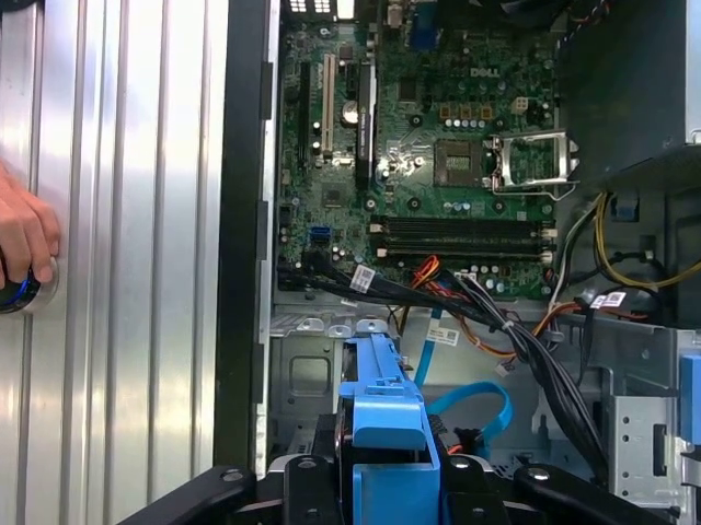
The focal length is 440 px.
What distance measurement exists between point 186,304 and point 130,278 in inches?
2.29

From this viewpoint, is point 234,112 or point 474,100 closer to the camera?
point 234,112

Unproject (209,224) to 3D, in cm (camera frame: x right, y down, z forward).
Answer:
(-12.9, -4.0, 40.7)

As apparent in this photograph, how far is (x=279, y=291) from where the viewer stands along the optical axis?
39.1 centimetres

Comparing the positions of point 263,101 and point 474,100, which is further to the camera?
point 474,100

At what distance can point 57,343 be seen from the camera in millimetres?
403

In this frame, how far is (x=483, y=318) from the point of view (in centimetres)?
33.0

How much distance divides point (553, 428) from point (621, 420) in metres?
0.11

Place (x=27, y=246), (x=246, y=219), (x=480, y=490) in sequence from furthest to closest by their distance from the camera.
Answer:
(x=27, y=246) > (x=246, y=219) > (x=480, y=490)

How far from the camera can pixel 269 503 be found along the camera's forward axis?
3.99 inches

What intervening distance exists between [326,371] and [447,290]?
13.8 centimetres

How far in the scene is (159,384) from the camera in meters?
0.40

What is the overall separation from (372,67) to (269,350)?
21.9 centimetres

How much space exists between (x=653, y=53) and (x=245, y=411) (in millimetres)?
330

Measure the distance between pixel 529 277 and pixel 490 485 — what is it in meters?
0.31

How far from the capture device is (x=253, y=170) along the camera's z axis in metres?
0.23

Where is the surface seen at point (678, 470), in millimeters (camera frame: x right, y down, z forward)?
(183, 113, 237)

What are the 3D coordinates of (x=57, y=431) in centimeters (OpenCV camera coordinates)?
(-27.1, 15.3, 40.0)

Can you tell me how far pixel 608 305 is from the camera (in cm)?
30.2

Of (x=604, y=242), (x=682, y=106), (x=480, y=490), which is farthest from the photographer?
(x=604, y=242)

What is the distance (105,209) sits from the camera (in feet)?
1.33

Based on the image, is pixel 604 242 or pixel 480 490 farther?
pixel 604 242

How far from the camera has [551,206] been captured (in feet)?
1.27
